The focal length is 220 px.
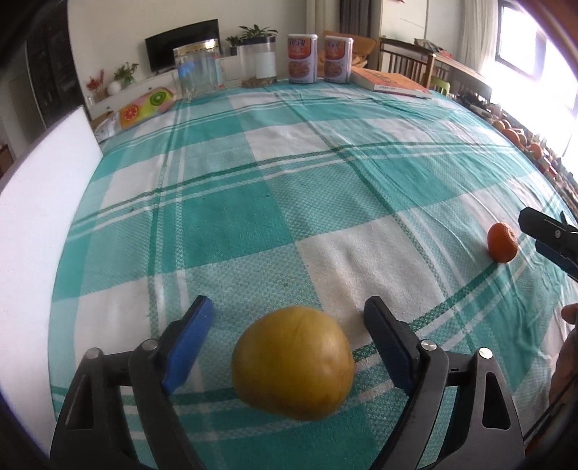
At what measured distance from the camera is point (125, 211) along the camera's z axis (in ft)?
0.549

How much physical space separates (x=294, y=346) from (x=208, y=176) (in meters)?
0.168

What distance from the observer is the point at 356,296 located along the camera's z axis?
119 millimetres

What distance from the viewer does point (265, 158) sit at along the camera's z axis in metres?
0.203

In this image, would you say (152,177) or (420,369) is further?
(152,177)

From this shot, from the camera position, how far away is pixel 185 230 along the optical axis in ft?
0.495

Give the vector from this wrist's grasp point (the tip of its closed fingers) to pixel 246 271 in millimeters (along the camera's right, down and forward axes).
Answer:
(-23, -16, 0)

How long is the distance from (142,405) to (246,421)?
62mm

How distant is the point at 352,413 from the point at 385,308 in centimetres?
5.5

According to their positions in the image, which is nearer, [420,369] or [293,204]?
[420,369]

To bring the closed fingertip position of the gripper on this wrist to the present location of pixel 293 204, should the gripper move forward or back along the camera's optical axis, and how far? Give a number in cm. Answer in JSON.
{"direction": "forward", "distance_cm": 3.2}

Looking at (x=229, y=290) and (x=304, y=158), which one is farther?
(x=304, y=158)

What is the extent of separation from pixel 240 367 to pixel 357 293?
0.250 feet

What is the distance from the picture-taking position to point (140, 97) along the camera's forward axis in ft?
1.008

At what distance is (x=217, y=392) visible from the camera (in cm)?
8.8

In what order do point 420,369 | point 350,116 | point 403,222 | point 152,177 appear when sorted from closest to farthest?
point 420,369, point 403,222, point 152,177, point 350,116

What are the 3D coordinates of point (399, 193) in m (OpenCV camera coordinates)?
(0.097, -0.039, 0.171)

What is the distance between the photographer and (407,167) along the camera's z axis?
0.199 m

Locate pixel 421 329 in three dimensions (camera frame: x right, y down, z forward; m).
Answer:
(0.077, 0.051, 0.102)

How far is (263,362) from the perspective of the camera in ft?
0.224

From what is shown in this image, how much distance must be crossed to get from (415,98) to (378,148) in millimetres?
361

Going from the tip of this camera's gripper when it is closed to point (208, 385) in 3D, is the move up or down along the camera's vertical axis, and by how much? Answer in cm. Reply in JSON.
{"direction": "down", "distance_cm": 3.9}

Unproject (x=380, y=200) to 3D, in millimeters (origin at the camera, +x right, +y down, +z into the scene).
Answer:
(75, -31, 166)

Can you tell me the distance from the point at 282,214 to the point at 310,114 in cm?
19.8

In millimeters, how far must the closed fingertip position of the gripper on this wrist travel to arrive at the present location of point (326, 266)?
31

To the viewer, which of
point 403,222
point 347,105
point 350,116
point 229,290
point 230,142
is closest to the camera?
point 229,290

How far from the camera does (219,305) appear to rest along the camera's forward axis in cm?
11.7
